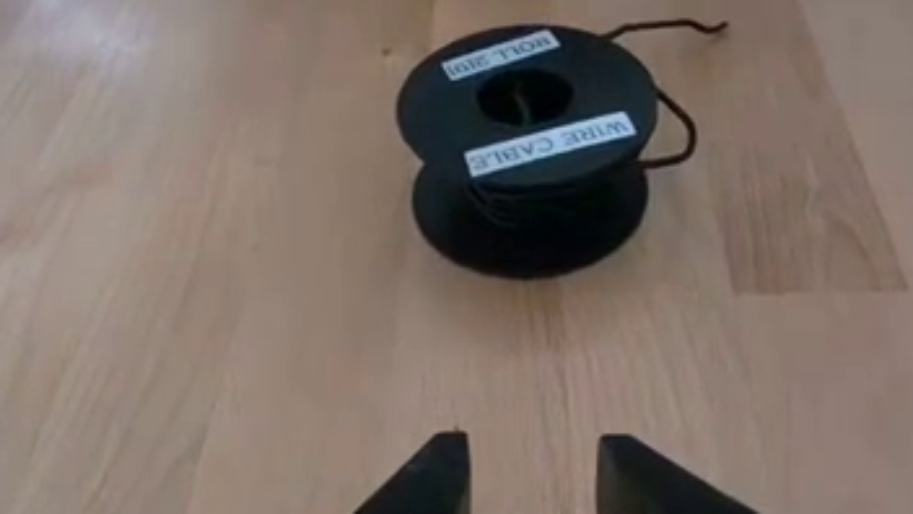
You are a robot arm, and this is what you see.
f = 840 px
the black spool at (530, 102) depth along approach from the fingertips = 135 mm
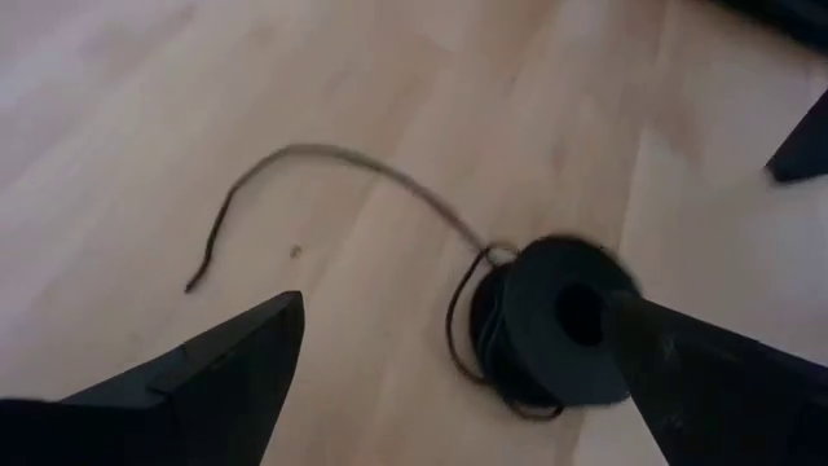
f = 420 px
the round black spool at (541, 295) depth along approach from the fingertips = 52 mm
